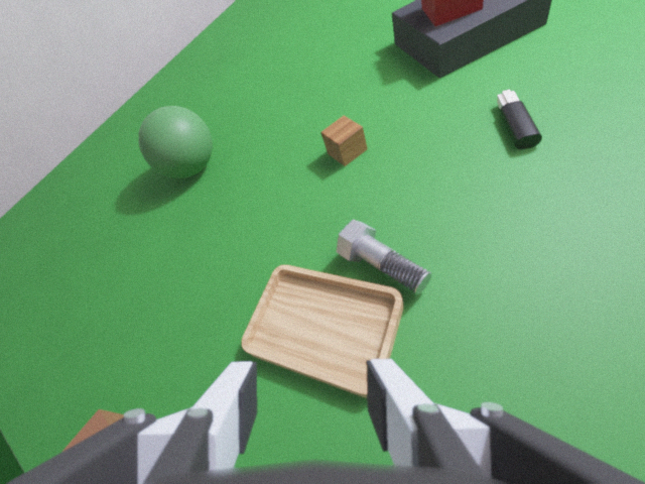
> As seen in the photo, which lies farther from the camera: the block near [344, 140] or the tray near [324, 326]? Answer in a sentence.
Comparing how far the block near [344, 140] and the tray near [324, 326] are from the camera, the farther is the block.
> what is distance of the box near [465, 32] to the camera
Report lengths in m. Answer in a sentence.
The distance from the camera to the box near [465, 32] comes out to 0.306 m.
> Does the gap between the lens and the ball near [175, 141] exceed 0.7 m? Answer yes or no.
No
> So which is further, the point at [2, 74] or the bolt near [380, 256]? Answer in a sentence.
Comparing the bolt near [380, 256] and the point at [2, 74], the more distant object is the point at [2, 74].
